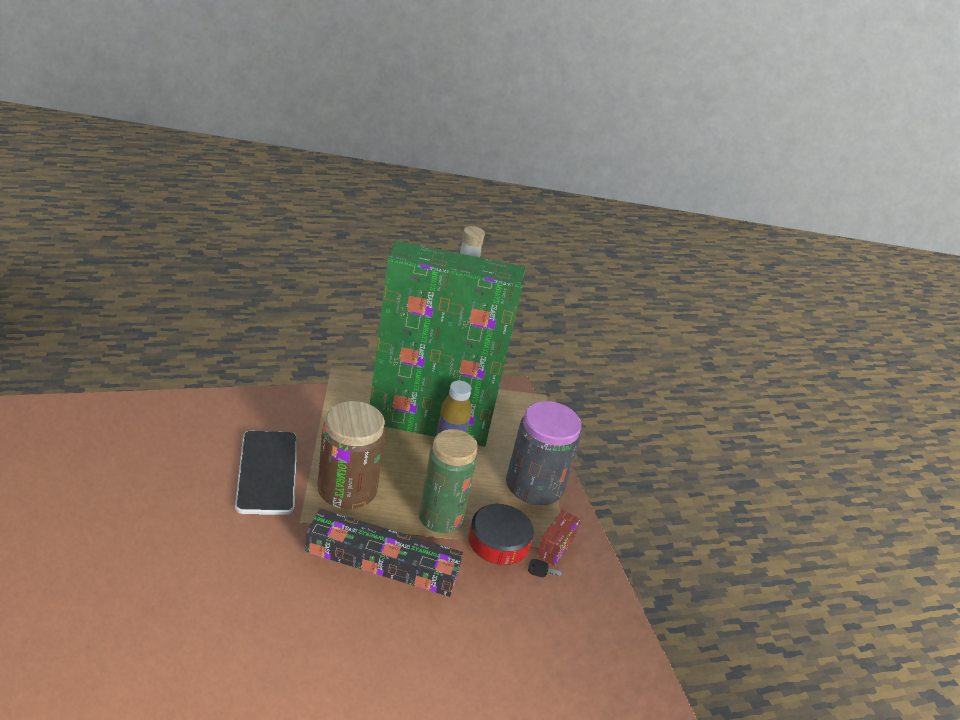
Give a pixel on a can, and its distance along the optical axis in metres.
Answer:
[501, 534], 1.182 metres

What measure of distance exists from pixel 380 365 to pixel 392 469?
15.2 centimetres

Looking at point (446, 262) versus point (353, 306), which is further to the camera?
point (353, 306)

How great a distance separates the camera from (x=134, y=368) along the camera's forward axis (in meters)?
2.31

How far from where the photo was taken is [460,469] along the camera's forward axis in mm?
1140

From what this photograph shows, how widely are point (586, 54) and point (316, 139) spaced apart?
1.09 m

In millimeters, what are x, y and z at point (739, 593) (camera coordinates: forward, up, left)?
(2044, -535, -594)

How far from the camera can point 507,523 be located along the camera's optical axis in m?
1.20

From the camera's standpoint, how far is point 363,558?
1128 mm

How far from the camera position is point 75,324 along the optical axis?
2415 millimetres

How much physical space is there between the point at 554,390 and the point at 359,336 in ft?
1.92

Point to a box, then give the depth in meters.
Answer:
(383, 552), 1.120 meters

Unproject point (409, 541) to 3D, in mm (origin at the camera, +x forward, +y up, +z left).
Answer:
(1141, -232, 90)

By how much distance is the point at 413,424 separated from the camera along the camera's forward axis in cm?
135.7

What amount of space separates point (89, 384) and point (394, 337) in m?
1.29

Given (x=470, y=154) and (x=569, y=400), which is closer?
(x=569, y=400)

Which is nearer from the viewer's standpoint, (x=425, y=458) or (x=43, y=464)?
(x=43, y=464)

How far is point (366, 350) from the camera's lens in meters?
2.54

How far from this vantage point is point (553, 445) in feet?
4.00
